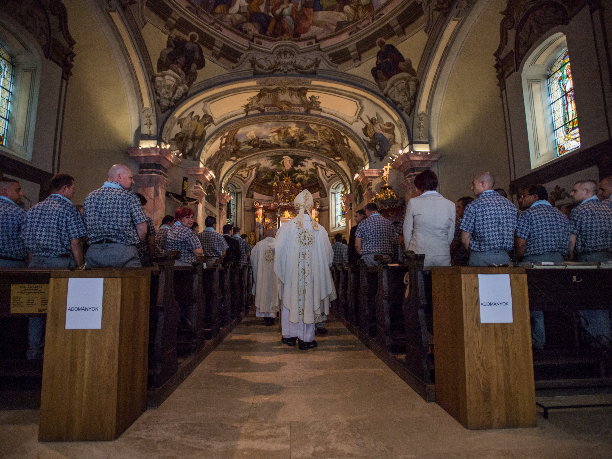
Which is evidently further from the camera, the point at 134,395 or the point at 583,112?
the point at 583,112

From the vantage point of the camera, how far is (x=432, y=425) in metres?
2.11

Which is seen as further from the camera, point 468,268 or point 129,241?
point 129,241

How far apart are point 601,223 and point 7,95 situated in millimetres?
9244

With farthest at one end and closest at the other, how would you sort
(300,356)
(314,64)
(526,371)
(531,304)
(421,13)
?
(314,64) → (421,13) → (300,356) → (531,304) → (526,371)

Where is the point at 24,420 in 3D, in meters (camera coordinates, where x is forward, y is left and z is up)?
(2.21, 1.67, -1.14)

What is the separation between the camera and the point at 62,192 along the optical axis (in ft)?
10.4

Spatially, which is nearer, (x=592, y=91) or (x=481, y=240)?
(x=481, y=240)

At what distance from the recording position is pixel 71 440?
6.32 feet

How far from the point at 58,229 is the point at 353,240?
15.5 ft

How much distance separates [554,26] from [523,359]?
22.7 ft

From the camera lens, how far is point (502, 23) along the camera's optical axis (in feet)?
26.5

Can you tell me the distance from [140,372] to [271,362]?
1.54 m

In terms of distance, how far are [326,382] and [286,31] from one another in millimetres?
10647

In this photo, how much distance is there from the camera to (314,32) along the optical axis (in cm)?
1095

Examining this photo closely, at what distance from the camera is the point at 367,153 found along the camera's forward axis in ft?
44.8

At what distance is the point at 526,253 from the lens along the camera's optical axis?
342 cm

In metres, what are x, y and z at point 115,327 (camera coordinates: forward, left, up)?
(2.00, 1.02, -0.53)

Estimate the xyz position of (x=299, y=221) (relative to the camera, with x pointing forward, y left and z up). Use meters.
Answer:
(4.57, 0.09, 0.10)

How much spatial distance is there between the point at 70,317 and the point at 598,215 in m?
4.16

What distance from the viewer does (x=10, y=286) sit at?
2.52 m

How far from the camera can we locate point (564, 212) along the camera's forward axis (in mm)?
5164

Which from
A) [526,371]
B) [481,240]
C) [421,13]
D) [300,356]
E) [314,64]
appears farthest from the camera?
[314,64]
